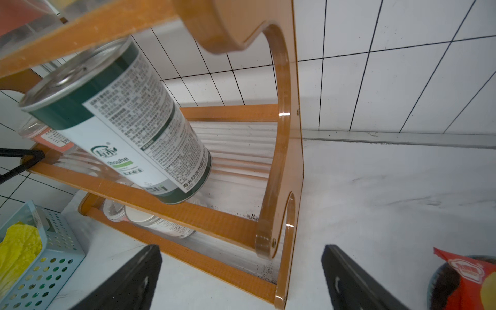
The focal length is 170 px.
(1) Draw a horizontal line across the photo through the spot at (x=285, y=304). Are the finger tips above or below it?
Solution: above
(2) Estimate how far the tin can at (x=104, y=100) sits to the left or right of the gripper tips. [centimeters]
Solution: left: 8.0
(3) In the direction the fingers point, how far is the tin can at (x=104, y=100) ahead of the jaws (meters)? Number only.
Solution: 0.039
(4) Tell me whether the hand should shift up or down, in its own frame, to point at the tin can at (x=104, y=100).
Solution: up
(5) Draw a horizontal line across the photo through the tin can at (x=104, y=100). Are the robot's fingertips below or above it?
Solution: below
